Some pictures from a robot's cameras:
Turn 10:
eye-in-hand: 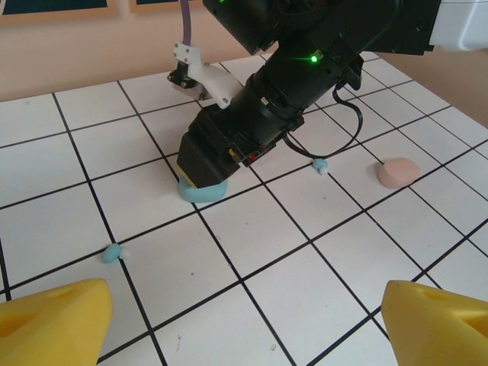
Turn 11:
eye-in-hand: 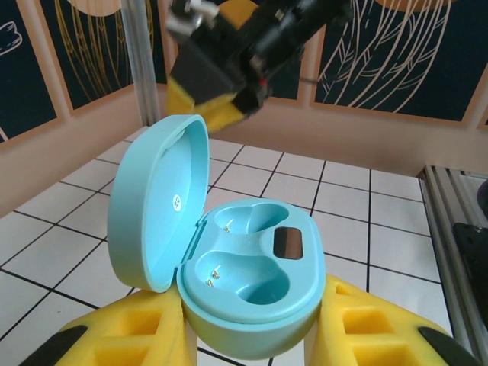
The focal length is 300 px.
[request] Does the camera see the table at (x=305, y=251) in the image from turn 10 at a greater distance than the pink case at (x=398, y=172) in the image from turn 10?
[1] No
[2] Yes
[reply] [1] No
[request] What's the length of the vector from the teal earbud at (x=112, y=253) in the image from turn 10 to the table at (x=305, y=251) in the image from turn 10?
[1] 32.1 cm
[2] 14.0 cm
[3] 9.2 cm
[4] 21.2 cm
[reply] [4] 21.2 cm
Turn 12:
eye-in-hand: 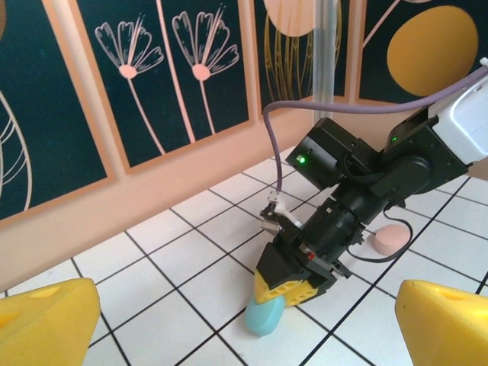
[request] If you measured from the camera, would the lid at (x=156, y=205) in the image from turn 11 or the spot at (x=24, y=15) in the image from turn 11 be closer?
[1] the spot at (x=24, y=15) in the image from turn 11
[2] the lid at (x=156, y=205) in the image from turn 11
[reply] [2] the lid at (x=156, y=205) in the image from turn 11
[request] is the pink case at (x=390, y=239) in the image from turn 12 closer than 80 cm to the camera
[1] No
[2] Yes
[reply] [2] Yes
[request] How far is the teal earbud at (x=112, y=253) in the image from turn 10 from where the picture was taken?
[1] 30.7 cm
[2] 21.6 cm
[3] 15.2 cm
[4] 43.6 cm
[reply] [1] 30.7 cm
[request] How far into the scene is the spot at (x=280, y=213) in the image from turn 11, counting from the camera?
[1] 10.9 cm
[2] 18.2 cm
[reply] [1] 10.9 cm
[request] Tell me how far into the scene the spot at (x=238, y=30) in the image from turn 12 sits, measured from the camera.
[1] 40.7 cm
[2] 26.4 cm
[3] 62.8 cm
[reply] [3] 62.8 cm
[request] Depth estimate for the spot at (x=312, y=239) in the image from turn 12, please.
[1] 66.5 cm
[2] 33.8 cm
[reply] [2] 33.8 cm
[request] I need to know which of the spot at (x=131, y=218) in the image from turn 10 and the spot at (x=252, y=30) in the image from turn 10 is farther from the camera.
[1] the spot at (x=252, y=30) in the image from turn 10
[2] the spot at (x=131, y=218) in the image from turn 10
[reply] [2] the spot at (x=131, y=218) in the image from turn 10
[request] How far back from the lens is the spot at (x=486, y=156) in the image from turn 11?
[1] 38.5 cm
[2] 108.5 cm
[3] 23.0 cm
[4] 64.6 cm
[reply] [4] 64.6 cm
